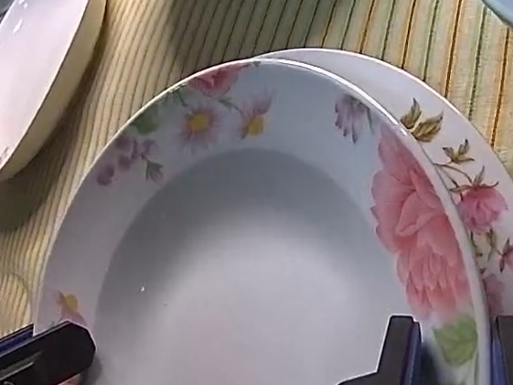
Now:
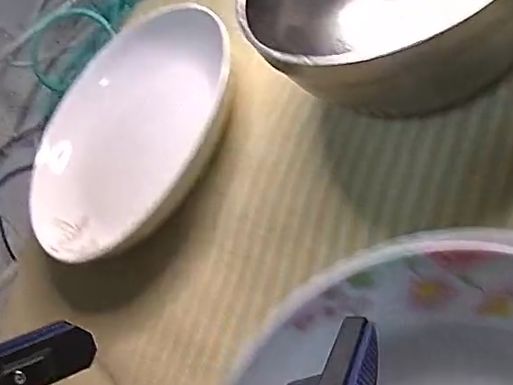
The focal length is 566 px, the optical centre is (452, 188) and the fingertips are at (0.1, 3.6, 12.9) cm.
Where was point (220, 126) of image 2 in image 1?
[95, 35]
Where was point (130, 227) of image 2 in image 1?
[23, 137]
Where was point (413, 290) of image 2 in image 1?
[187, 125]
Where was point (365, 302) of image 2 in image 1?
[150, 145]
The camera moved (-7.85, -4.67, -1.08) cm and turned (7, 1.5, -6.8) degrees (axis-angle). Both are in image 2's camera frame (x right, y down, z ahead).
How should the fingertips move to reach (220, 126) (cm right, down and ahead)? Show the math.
Match in image 1: (95, 35)
Lens distortion: too large to triangulate
Estimated depth ≈ 28.0 cm
Right of the camera ≈ -12.2 cm
Down from the camera ≈ -3.3 cm
Offset = (right, down, depth) − fingertips = (-12.2, -3.3, 28.0) − (0.1, 3.6, 12.9) = (-12.3, -6.9, 15.1) cm
Between the fingers? no
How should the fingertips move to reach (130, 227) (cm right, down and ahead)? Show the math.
Match in image 1: (23, 137)
Lens distortion: too large to triangulate
Estimated depth ≈ 25.1 cm
Right of the camera ≈ -16.2 cm
Down from the camera ≈ 1.9 cm
Offset = (right, down, depth) − fingertips = (-16.2, 1.9, 25.1) − (0.1, 3.6, 12.9) = (-16.3, -1.7, 12.2) cm
Between the fingers? no
